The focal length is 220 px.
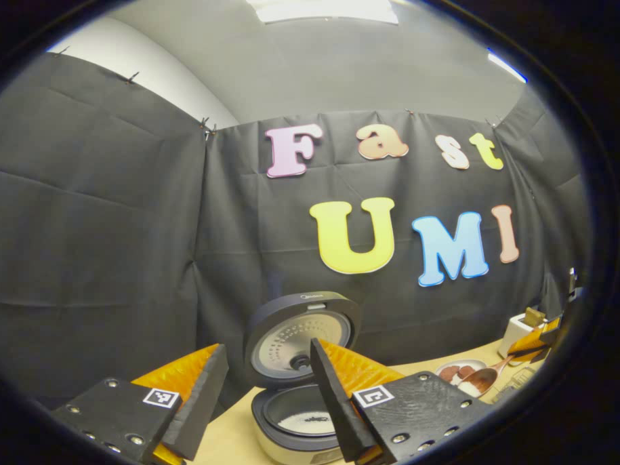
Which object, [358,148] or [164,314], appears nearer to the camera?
[164,314]

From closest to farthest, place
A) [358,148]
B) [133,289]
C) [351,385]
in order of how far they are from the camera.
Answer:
[351,385]
[133,289]
[358,148]

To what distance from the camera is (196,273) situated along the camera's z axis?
0.932 m

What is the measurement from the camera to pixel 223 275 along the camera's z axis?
91.6cm

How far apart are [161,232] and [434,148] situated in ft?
4.849

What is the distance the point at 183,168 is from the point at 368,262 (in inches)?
41.83

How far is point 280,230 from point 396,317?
0.682 m

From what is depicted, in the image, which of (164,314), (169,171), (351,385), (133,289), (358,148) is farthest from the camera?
(358,148)

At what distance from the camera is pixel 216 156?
1138 mm

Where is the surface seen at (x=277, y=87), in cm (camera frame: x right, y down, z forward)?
(-29.9, -211.4, 218.1)

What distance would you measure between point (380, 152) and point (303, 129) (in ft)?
1.541

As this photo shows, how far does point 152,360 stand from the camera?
1.775 ft

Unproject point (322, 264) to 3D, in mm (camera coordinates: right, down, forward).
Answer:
(56, 148, 894)

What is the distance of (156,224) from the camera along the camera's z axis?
749 millimetres

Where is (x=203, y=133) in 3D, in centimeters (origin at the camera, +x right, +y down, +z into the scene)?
(-69.3, -78.9, 120.9)

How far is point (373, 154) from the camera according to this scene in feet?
3.413

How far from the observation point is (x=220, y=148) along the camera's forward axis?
116.7 centimetres

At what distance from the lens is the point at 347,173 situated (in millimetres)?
1024

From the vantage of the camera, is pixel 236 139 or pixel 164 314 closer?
pixel 164 314

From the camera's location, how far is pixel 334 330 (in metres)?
0.384

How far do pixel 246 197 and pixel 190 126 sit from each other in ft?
2.331

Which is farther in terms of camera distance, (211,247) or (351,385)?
(211,247)

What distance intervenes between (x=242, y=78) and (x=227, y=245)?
2.613 m
